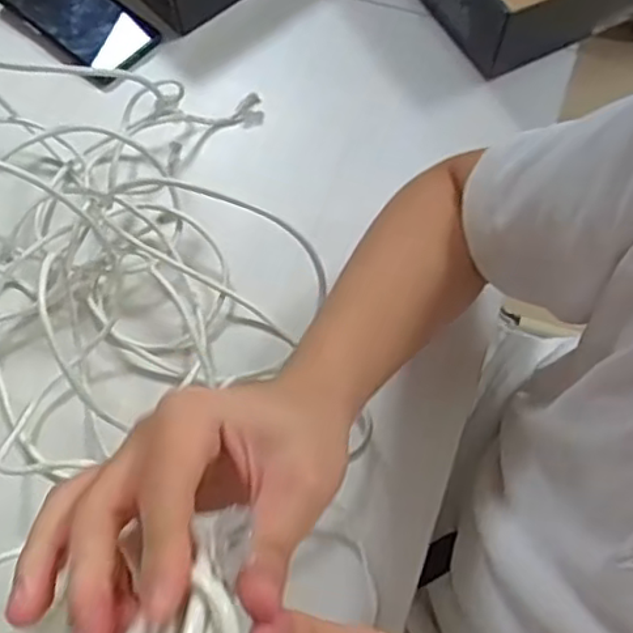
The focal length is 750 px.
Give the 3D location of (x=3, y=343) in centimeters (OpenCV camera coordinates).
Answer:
(-24.3, 2.1, 57.5)

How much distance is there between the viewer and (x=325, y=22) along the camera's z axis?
2.289 feet

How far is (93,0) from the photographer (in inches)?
27.50

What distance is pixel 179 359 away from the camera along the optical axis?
560 mm

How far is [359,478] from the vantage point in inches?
19.94

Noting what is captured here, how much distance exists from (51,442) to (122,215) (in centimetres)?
17.6

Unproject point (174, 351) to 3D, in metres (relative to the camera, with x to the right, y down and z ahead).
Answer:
(-0.107, 0.026, 0.564)

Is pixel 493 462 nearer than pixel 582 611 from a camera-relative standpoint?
No

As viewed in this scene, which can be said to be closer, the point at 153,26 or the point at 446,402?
the point at 446,402

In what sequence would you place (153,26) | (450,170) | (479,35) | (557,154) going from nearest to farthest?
(557,154), (450,170), (479,35), (153,26)

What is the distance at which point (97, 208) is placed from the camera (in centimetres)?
56.2

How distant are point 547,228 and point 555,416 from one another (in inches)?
4.62

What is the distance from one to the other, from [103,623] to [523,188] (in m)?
0.298

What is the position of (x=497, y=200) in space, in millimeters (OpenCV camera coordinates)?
(104, -67, 429)

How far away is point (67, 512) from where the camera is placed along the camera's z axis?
26.9 cm

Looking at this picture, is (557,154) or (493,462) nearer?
(557,154)

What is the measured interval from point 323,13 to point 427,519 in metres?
0.469

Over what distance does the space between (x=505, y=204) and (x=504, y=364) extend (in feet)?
0.812

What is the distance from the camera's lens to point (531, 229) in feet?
1.328

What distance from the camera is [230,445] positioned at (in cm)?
28.4

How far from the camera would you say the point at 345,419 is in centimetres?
32.6

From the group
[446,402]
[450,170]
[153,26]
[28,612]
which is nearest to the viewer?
[28,612]

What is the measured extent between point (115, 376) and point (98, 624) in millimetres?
338
